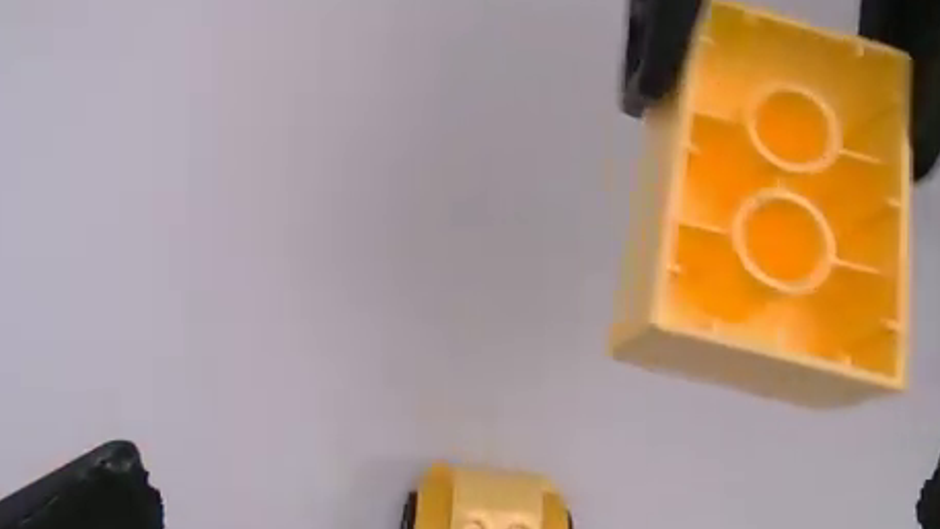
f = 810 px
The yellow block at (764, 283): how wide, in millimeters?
About 35 mm.
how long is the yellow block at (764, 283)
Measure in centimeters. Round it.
I make the yellow block at (764, 283) about 5 cm.
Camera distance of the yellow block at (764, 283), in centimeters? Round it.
It's roughly 10 cm from the lens.
